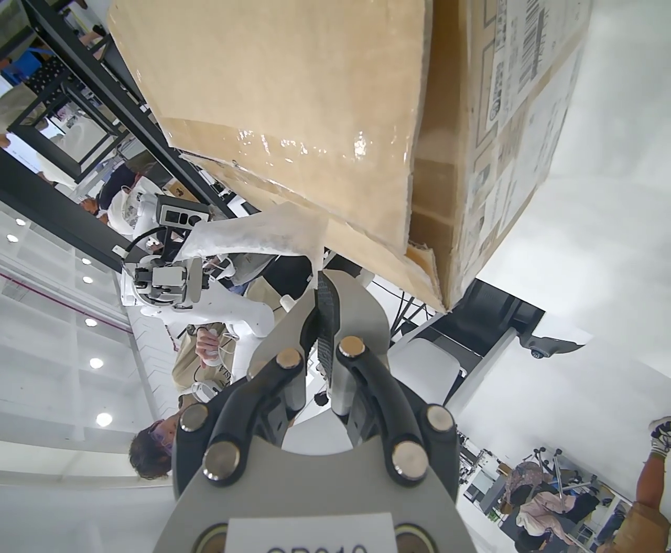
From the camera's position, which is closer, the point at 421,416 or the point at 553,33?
the point at 421,416

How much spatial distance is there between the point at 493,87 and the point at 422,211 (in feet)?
0.184

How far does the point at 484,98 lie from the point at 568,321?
1.344 ft

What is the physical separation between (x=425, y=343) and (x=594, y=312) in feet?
1.320

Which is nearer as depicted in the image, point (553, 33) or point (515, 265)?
point (553, 33)

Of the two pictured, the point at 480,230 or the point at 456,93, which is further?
the point at 480,230

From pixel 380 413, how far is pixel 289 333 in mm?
45

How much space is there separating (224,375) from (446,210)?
1.062 metres

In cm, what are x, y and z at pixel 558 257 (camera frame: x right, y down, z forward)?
(26.4, -2.1, 27.8)

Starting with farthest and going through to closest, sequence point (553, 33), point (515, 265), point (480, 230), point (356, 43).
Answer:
point (515, 265) > point (480, 230) > point (553, 33) > point (356, 43)

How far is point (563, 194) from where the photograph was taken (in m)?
0.223

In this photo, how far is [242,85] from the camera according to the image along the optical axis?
0.118 metres

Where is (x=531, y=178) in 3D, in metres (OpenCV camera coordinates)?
(0.148, -0.072, 0.177)

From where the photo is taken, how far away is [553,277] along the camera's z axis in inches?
12.03

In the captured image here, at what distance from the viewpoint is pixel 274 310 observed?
37.19 inches

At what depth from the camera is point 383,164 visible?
84mm

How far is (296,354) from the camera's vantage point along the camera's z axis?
0.085 metres

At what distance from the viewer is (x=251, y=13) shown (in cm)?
8.4

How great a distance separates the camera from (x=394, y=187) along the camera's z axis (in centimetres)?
8.5

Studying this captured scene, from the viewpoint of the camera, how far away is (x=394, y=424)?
6.2cm

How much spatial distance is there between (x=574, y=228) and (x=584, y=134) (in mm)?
102

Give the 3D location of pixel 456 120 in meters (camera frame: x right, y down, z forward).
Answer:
(0.041, -0.051, 0.079)

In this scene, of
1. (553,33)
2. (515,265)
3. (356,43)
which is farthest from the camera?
(515,265)
